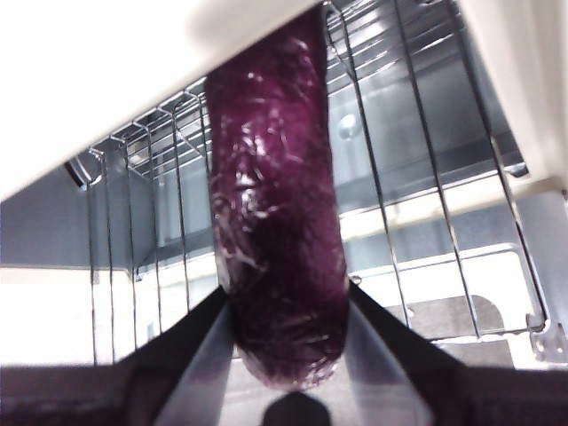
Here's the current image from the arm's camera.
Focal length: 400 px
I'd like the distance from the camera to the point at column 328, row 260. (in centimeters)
10.3
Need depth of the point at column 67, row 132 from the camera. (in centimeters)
8.4
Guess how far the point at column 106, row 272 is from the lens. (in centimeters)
27.2
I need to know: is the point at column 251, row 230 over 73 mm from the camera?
yes
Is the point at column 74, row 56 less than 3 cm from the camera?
no
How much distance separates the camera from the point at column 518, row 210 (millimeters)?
172
